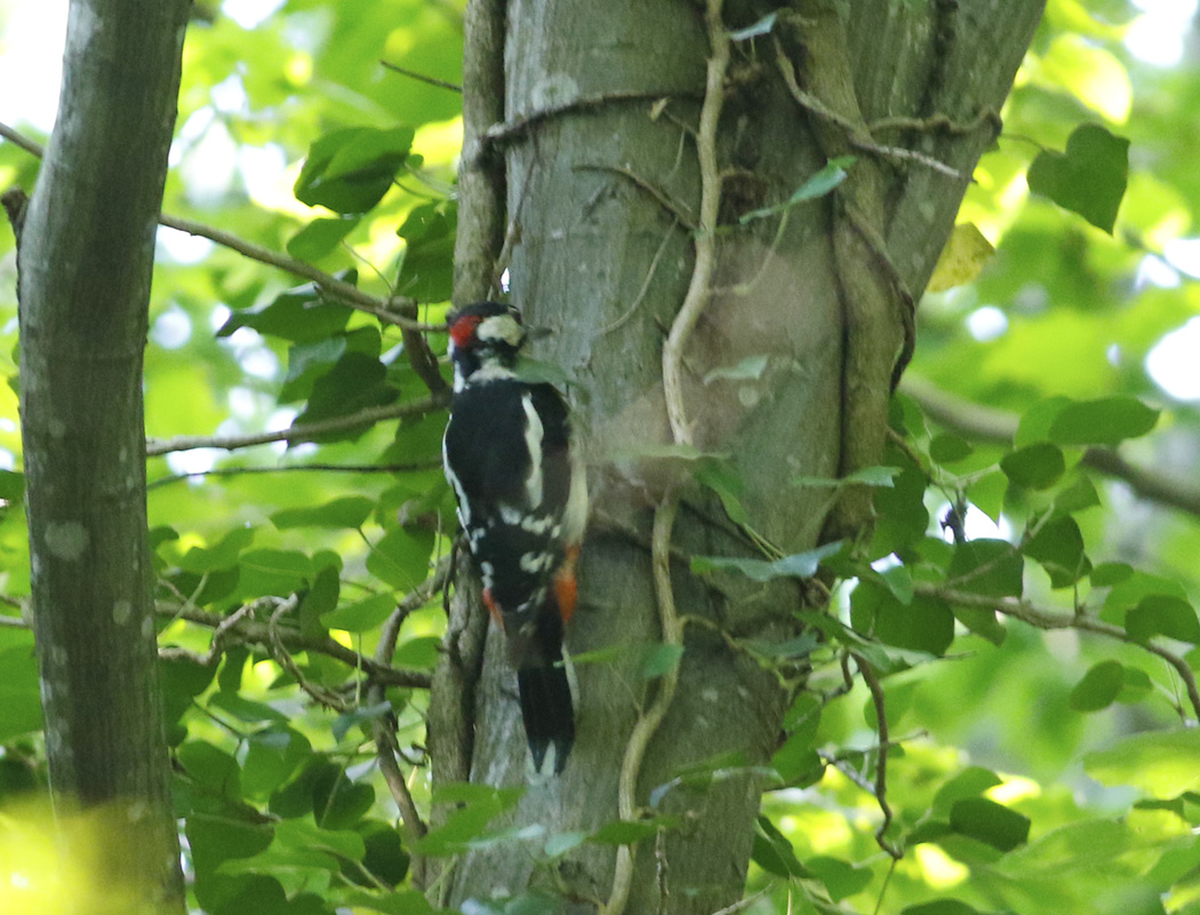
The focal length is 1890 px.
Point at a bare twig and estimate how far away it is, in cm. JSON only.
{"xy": [389, 721], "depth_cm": 91.6}
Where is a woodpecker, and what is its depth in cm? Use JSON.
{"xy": [518, 510], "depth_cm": 92.7}
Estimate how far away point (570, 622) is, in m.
0.843
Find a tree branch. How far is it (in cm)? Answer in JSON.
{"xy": [297, 430], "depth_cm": 95.0}
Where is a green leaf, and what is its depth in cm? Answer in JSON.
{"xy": [768, 569], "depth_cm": 77.8}
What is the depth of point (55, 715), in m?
0.758
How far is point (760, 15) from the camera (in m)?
0.919
